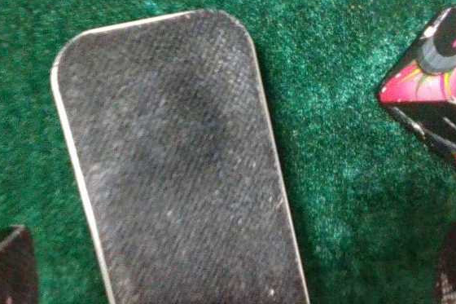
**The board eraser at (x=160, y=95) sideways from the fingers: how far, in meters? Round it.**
Left by 0.02 m.

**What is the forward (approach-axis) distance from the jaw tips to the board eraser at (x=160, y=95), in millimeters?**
23 mm.

